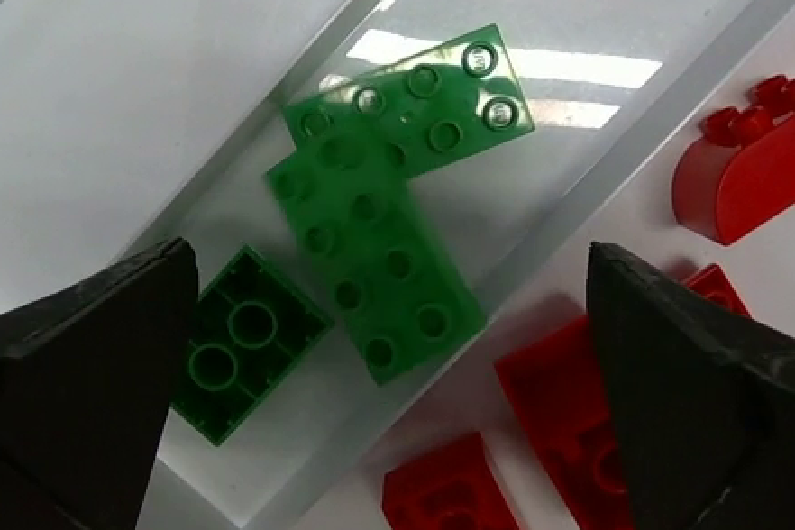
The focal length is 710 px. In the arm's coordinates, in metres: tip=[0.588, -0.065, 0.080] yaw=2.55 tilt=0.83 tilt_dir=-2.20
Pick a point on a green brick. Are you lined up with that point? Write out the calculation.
Green brick: pixel (401, 296)
Where the gripper would land if it went straight down: (389, 236)
Gap right in the image ≈ 0.003 m
Gap up in the image ≈ -0.015 m
Image right, in the arm's axes = (cos(yaw), sin(yaw)) = (cos(2.55), sin(2.55)) = (-0.830, 0.558)
Image up, in the arm's axes = (-sin(yaw), cos(yaw)) = (-0.558, -0.830)
Move = gap right * image right + gap up * image up = 0.003 * (-0.830, 0.558) + (-0.015) * (-0.558, -0.830) = (0.006, 0.014) m
Goal = tip + move = (0.588, -0.065) + (0.006, 0.014) = (0.594, -0.051) m
Length of the move = sqrt(0.006^2 + 0.014^2) = 0.015 m
Lined up (within 0.02 m)? 0.015 < 0.02, so yes
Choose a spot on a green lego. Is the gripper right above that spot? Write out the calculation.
Green lego: pixel (253, 325)
Where the gripper would land if it went straight down: (389, 236)
Gap right in the image ≈ -0.037 m
Gap up in the image ≈ -0.025 m
Image right, in the arm's axes = (cos(yaw), sin(yaw)) = (cos(2.55), sin(2.55)) = (-0.830, 0.558)
Image up, in the arm's axes = (-sin(yaw), cos(yaw)) = (-0.558, -0.830)
Move = gap right * image right + gap up * image up = -0.037 * (-0.830, 0.558) + (-0.025) * (-0.558, -0.830) = (0.045, 0.000) m
Goal = tip + move = (0.588, -0.065) + (0.045, 0.000) = (0.633, -0.065) m
Length of the move = sqrt(0.045^2 + 0.000^2) = 0.045 m
Lined up (within 0.02 m)? 0.045 >= 0.02, so no
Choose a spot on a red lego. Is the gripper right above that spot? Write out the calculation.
Red lego: pixel (761, 157)
Where the gripper would land if it went straight down: (389, 236)
Gap right in the image ≈ 0.092 m
Gap up in the image ≈ 0.021 m
Image right, in the arm's axes = (cos(yaw), sin(yaw)) = (cos(2.55), sin(2.55)) = (-0.830, 0.558)
Image up, in the arm's axes = (-sin(yaw), cos(yaw)) = (-0.558, -0.830)
Move = gap right * image right + gap up * image up = 0.092 * (-0.830, 0.558) + 0.021 * (-0.558, -0.830) = (-0.088, 0.034) m
Goal = tip + move = (0.588, -0.065) + (-0.088, 0.034) = (0.500, -0.031) m
Length of the move = sqrt((-0.088)^2 + 0.034^2) = 0.094 m
Lined up (within 0.02 m)? 0.094 >= 0.02, so no
